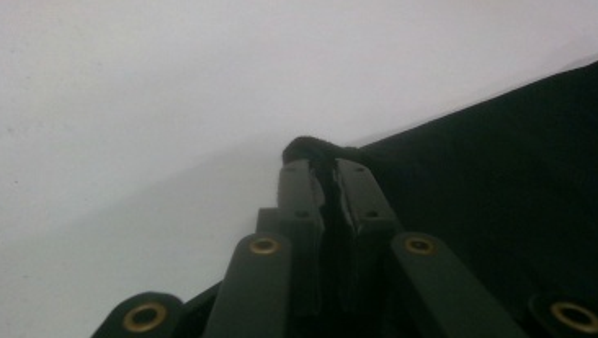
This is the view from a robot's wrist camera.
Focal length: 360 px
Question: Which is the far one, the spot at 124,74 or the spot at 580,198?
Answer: the spot at 580,198

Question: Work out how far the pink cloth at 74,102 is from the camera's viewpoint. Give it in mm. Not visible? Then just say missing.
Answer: missing

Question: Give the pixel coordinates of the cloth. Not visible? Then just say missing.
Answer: 513,193

